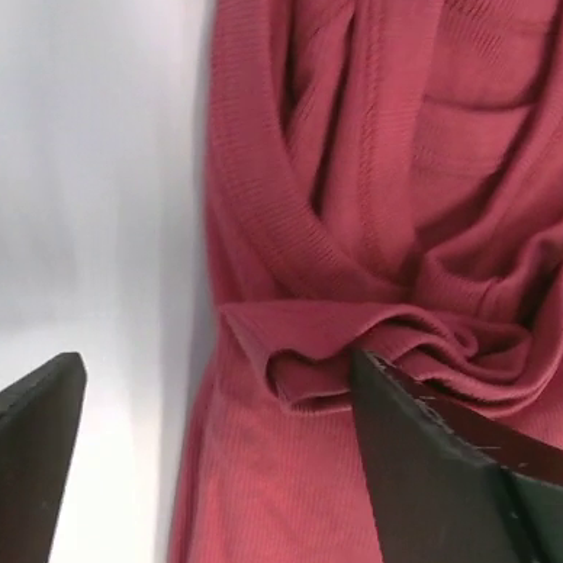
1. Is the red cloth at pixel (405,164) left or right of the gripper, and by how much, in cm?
Just about 5.6 cm to the right.
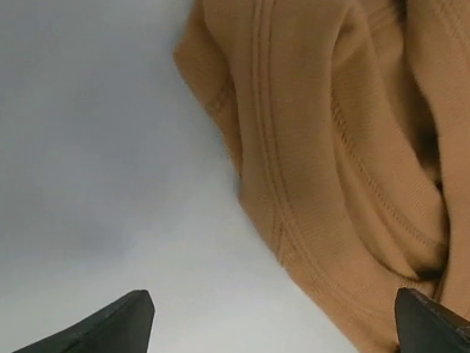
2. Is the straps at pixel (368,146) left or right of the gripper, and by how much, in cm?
Just about 3.8 cm to the right.
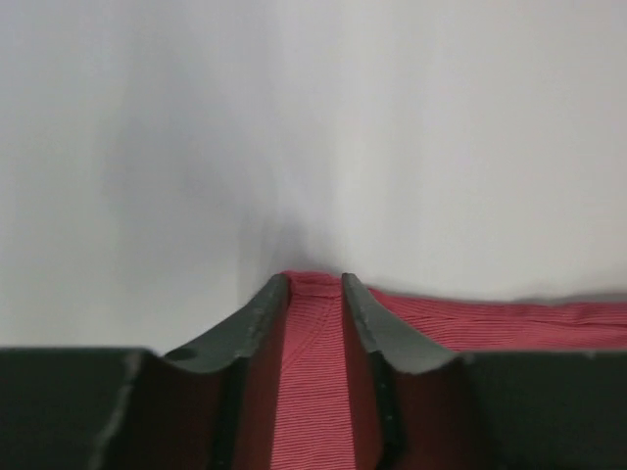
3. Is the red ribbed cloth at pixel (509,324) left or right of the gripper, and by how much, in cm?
Just about 10.6 cm to the right.
